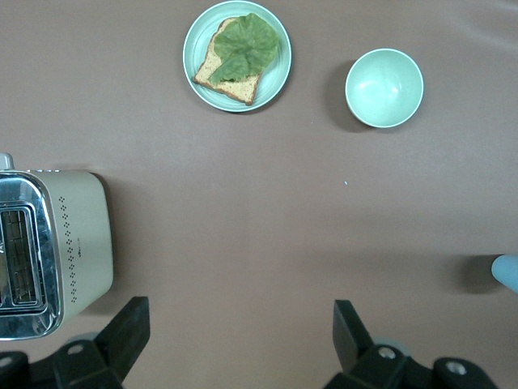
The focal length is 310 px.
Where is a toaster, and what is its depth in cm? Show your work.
Location: (57, 257)
Opposite edges: (56, 170), (56, 328)
Span in the image = 328 − 170 = 158 px
Real span ≈ 24.9 cm
Distance = focal length × real span / span in the image = 310 × 24.9 / 158 = 48.9 cm
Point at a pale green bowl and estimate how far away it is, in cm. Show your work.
Location: (384, 83)
Opposite edges: (345, 88), (423, 88)
Span in the image = 423 − 345 = 78 px
Real span ≈ 13.6 cm
Distance = focal length × real span / span in the image = 310 × 13.6 / 78 = 54.1 cm
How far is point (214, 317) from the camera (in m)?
0.639
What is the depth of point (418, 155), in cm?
60.2
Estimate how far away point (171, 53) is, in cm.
59.8
